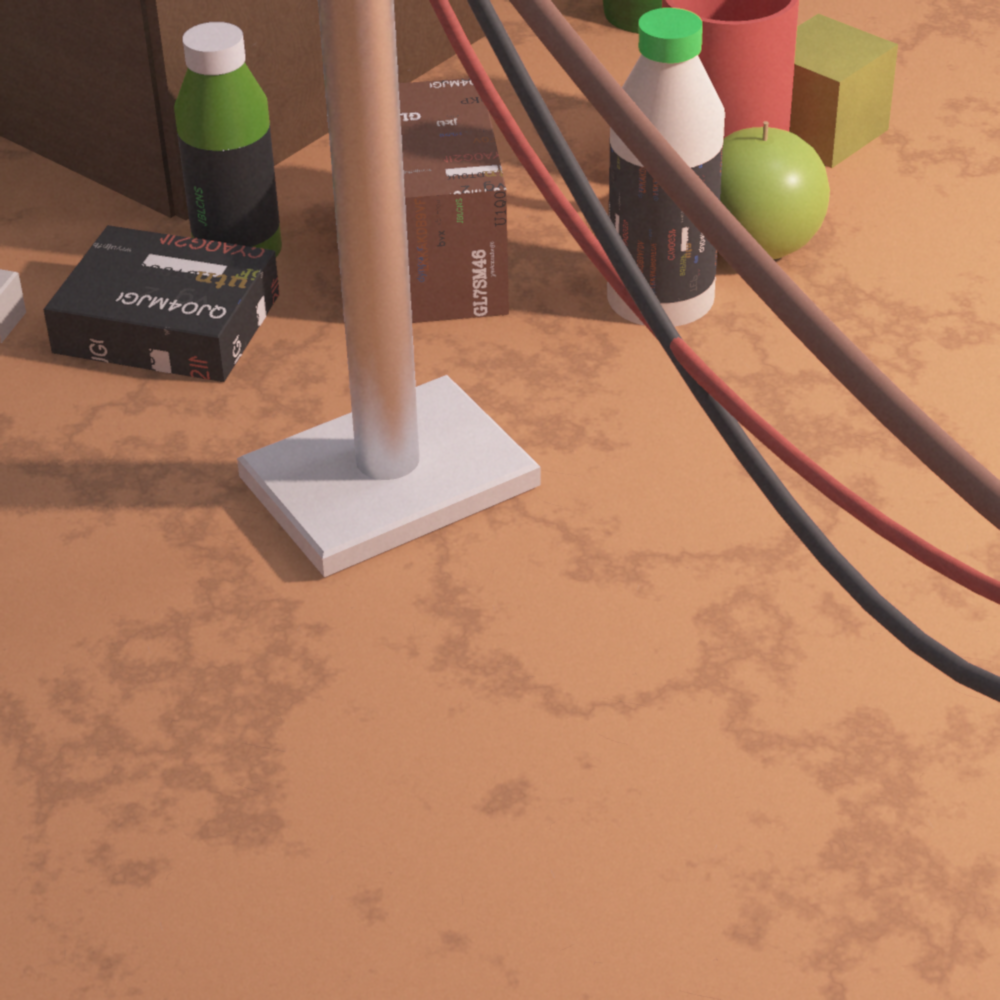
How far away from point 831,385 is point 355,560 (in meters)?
0.262

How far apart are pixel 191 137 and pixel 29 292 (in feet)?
0.409

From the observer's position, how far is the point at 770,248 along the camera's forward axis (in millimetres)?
1119

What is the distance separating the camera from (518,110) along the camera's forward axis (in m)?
1.269

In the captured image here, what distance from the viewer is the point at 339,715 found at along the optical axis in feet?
2.958

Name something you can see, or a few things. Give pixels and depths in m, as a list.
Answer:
- box [163,303]: 1.078 m

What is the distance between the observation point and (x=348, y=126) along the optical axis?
0.872 meters

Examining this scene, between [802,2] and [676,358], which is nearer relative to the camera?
[676,358]

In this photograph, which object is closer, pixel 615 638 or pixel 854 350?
pixel 854 350

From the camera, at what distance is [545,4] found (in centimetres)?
72.3

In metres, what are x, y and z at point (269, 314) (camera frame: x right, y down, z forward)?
(-0.120, -0.096, 1.119)

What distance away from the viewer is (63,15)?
1153 mm

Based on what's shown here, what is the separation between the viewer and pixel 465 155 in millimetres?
1087

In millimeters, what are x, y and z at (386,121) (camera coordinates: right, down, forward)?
(-46, -153, 874)

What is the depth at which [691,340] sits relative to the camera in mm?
1095

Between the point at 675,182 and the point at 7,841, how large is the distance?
0.383m

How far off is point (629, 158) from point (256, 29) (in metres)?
0.246

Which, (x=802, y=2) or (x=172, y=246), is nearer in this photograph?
(x=172, y=246)
